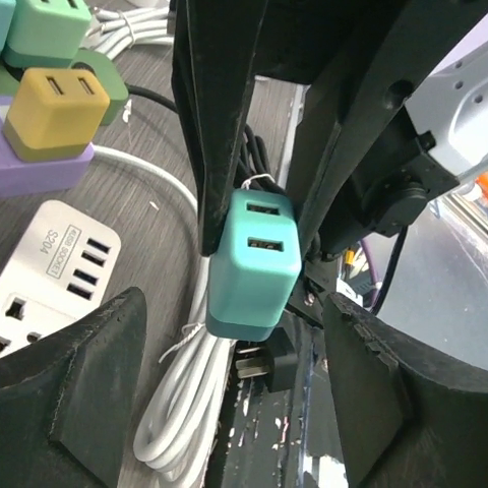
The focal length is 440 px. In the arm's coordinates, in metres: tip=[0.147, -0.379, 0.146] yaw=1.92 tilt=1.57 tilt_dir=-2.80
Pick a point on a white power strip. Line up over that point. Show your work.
White power strip: pixel (48, 292)
Going straight down, the gripper lands at: (233, 299)
Offset right in the image ~ -0.043 m
Offset up in the image ~ 0.036 m
Image right, in the arm's axes = (cos(yaw), sin(yaw)) = (cos(1.92), sin(1.92)) = (-0.342, 0.940)
Image up, in the arm's axes = (-sin(yaw), cos(yaw)) = (-0.940, -0.342)
Move = offset right * image right + offset up * image up = -0.043 * (-0.342, 0.940) + 0.036 * (-0.940, -0.342) = (-0.019, -0.053) m
Goal = tip + move = (0.147, -0.379) + (-0.019, -0.053) = (0.128, -0.432) m
Length of the move = sqrt((-0.019)**2 + (-0.053)**2) = 0.056 m
Lined up to begin with (within 0.02 m)? 0.056 >= 0.02, so no
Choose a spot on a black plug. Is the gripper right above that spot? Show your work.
Black plug: pixel (266, 360)
Going straight down, the gripper lands at: (233, 299)
Offset right in the image ~ 0.103 m
Offset up in the image ~ 0.047 m (as if seen from straight overhead; perspective puts the point's pixel below the landing spot)
Image right, in the arm's axes = (cos(yaw), sin(yaw)) = (cos(1.92), sin(1.92)) = (-0.342, 0.940)
Image up, in the arm's axes = (-sin(yaw), cos(yaw)) = (-0.940, -0.342)
Move = offset right * image right + offset up * image up = 0.103 * (-0.342, 0.940) + 0.047 * (-0.940, -0.342) = (-0.079, 0.081) m
Goal = tip + move = (0.147, -0.379) + (-0.079, 0.081) = (0.068, -0.298) m
Length of the move = sqrt((-0.079)**2 + 0.081**2) = 0.113 m
Lined up (within 0.02 m)? 0.113 >= 0.02, so no
